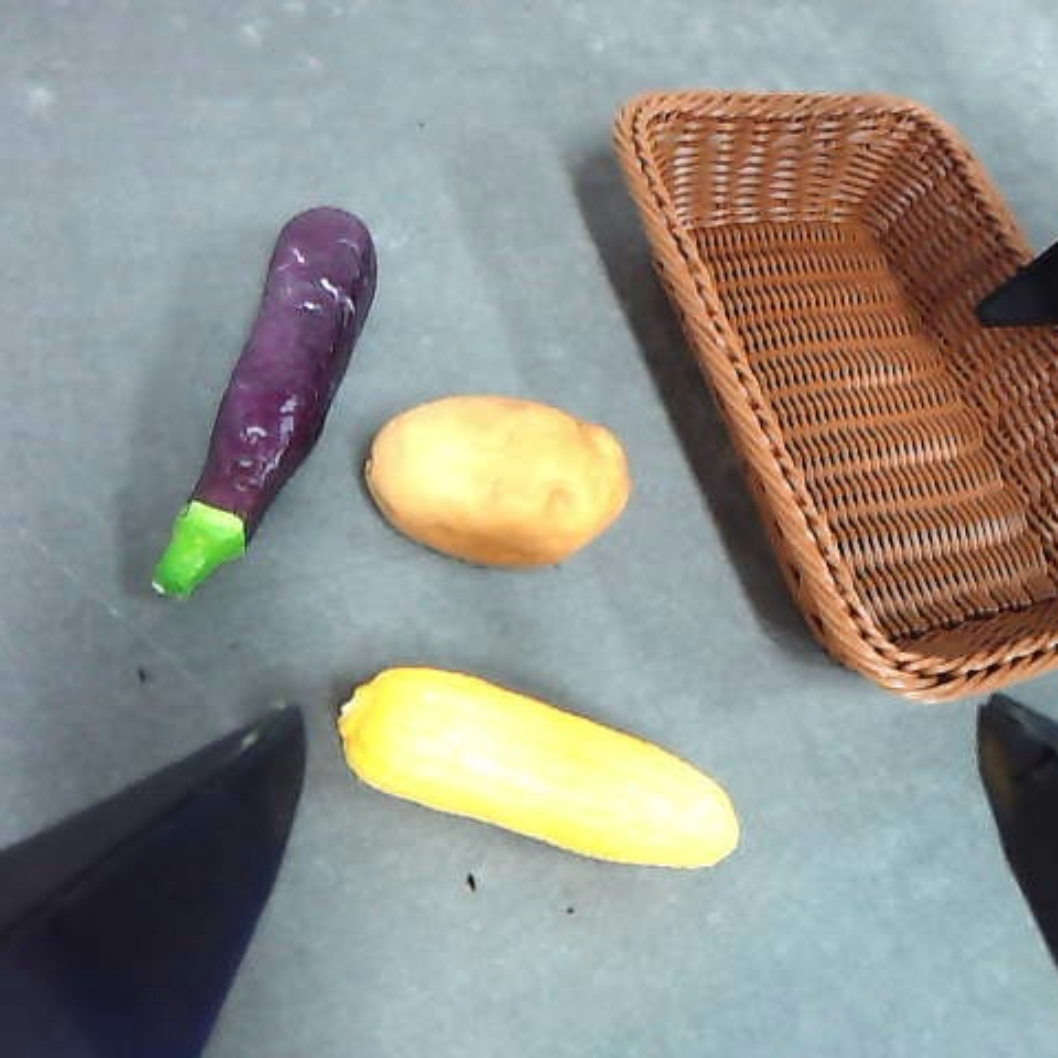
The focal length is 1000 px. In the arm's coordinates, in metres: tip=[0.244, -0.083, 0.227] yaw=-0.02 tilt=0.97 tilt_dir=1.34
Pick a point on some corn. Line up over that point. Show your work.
Corn: at (538, 768)
Where the gripper would land: (439, 995)
Gap right in the picture ≈ 0.019 m
Gap up in the picture ≈ 0.058 m
Picture right, in the arm's axes = (cos(yaw), sin(yaw)) = (cos(-0.02), sin(-0.02)) = (1.000, -0.020)
Picture up, in the arm's axes = (-sin(yaw), cos(yaw)) = (0.020, 1.000)
Move = gap right × picture right + gap up × picture up = 0.019 × (1.000, -0.020) + 0.058 × (0.020, 1.000) = (0.020, 0.058) m
New position = tip + move = (0.244, -0.083) + (0.020, 0.058) = (0.264, -0.025) m
Distance to move = √(0.020² + 0.058²) = 0.061 m
Lined up already (within 0.02 m)? 0.061 ≥ 0.02, so no
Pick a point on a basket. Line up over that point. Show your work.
Basket: at (924, 664)
Where the gripper would land: (439, 995)
Gap right in the picture ≈ 0.146 m
Gap up in the picture ≈ 0.101 m
Picture right, in the arm's axes = (cos(yaw), sin(yaw)) = (cos(-0.02), sin(-0.02)) = (1.000, -0.020)
Picture up, in the arm's axes = (-sin(yaw), cos(yaw)) = (0.020, 1.000)
Move = gap right × picture right + gap up × picture up = 0.146 × (1.000, -0.020) + 0.101 × (0.020, 1.000) = (0.148, 0.098) m
New position = tip + move = (0.244, -0.083) + (0.148, 0.098) = (0.392, 0.015) m
Distance to move = √(0.148² + 0.098²) = 0.178 m
Lined up already (within 0.02 m)? 0.178 ≥ 0.02, so no
